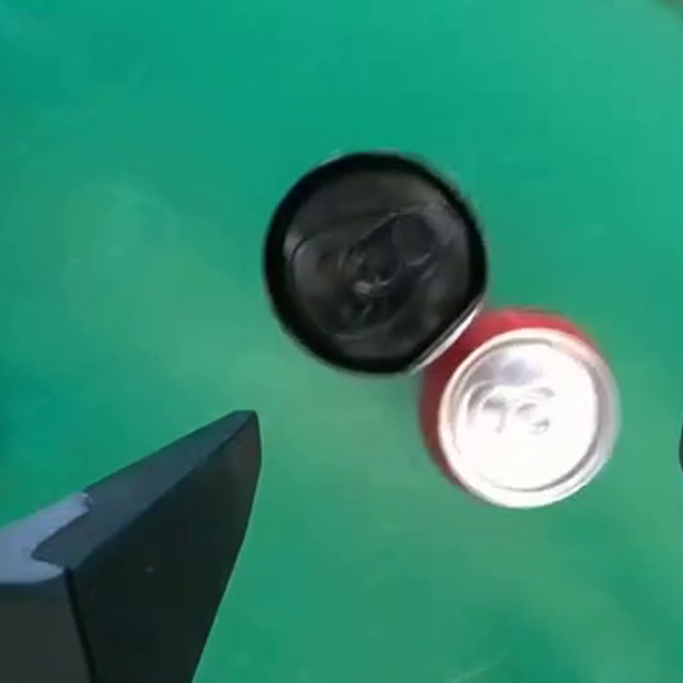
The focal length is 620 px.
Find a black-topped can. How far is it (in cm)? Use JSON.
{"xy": [378, 268], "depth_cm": 15.7}
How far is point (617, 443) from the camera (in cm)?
33.0
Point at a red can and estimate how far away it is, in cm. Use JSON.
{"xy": [520, 405], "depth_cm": 19.0}
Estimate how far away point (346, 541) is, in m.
0.331
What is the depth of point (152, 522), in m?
0.071
